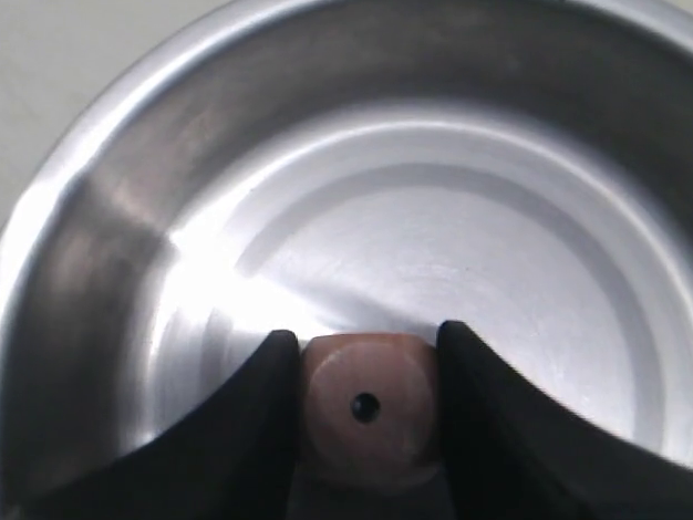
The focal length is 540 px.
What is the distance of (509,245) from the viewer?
145mm

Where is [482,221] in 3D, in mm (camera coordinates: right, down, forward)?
(36, -10, 147)

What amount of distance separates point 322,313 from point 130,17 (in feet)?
0.358

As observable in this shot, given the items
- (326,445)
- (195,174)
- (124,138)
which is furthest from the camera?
(195,174)

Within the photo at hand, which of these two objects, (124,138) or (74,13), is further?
(74,13)

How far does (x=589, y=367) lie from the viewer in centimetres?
13.8

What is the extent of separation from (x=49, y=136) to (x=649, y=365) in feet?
0.569

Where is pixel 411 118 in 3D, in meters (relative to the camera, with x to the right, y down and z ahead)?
(0.018, -0.039, 0.150)

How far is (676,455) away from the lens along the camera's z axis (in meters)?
0.132

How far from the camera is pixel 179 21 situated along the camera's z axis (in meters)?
0.165

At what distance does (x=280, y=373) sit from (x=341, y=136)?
0.075 m

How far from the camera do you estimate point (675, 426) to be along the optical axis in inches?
5.26

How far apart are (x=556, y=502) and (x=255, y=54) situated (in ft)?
0.351

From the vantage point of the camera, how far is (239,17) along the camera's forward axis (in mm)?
116

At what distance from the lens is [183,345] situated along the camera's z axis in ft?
0.464

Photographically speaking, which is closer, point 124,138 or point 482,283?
point 124,138

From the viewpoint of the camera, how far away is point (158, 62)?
0.374 ft

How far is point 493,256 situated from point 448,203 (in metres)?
0.018

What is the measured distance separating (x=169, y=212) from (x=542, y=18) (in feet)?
0.327

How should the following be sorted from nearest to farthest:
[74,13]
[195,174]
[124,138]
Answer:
[124,138] → [195,174] → [74,13]

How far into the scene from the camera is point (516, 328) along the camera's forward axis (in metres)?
0.141

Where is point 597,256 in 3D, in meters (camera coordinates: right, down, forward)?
(0.066, -0.001, 0.144)

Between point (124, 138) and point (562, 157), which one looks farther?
point (562, 157)
